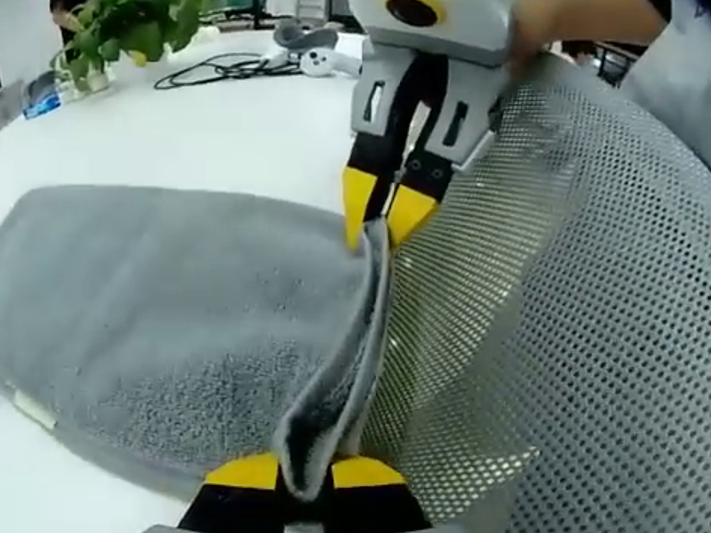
- which is nearer, pixel (169, 274) or pixel (257, 234)
- Pixel (169, 274).
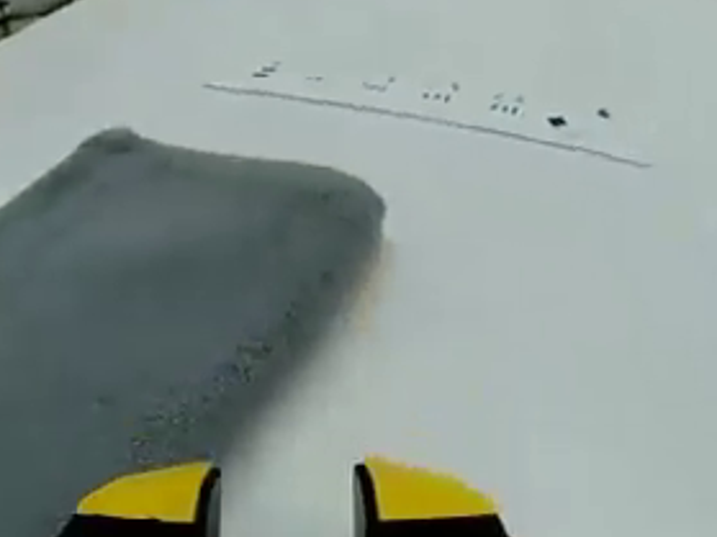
- which is nearer, pixel (299, 109) or pixel (361, 229)
- Pixel (361, 229).
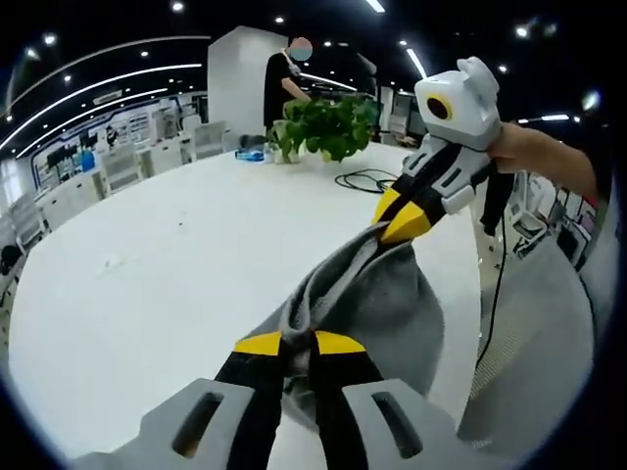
- which is nearer, pixel (395, 170) or pixel (194, 259)
- Pixel (194, 259).
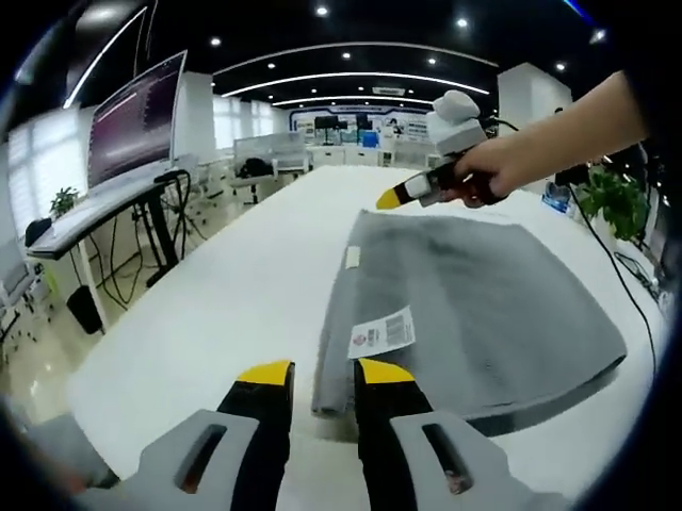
- which is nearer, pixel (198, 121) or pixel (298, 67)
- Pixel (198, 121).
